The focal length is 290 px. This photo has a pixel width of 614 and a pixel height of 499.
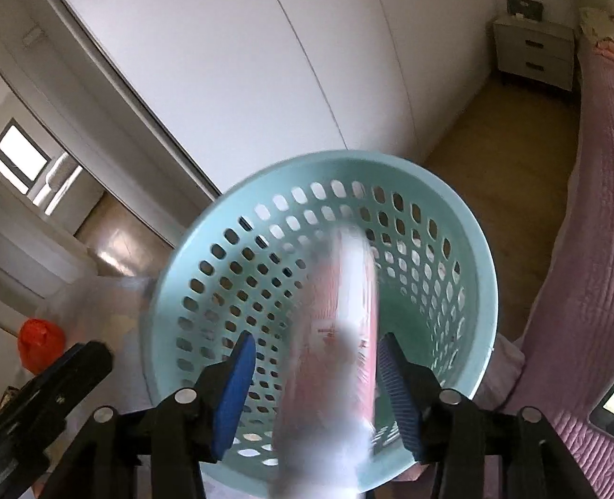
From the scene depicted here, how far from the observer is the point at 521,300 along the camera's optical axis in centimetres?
66.9

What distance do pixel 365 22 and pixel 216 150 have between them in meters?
0.558

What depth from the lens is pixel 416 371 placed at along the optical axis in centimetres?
8.6

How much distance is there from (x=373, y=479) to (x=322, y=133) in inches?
28.10

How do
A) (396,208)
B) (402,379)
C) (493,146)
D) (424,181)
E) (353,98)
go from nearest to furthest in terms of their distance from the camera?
(402,379) → (424,181) → (396,208) → (353,98) → (493,146)

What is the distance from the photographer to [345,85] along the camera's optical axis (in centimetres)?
67.4

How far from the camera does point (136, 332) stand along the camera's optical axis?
22.3 cm

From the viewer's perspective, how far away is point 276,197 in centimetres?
27.1

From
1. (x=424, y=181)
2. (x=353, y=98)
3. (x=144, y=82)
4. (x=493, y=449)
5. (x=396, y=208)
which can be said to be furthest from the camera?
(x=353, y=98)

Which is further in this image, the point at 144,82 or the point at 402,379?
the point at 144,82

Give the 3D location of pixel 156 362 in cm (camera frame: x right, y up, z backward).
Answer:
(-12.3, -8.8, -19.9)

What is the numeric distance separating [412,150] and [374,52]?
17.63 inches

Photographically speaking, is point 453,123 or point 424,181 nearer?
point 424,181

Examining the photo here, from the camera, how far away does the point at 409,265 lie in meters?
0.263

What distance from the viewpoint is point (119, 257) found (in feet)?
6.202

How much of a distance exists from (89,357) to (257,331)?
0.218m

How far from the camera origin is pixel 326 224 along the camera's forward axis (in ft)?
0.959

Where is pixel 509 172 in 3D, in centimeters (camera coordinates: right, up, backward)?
(78.9, 32.2, -91.5)

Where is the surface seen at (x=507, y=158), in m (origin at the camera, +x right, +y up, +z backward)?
(0.821, 0.398, -0.954)

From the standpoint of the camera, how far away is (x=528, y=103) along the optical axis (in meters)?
1.066

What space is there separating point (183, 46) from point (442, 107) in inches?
42.09

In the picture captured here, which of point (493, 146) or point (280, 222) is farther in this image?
point (493, 146)

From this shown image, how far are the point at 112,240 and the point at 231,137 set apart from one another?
222.3 centimetres
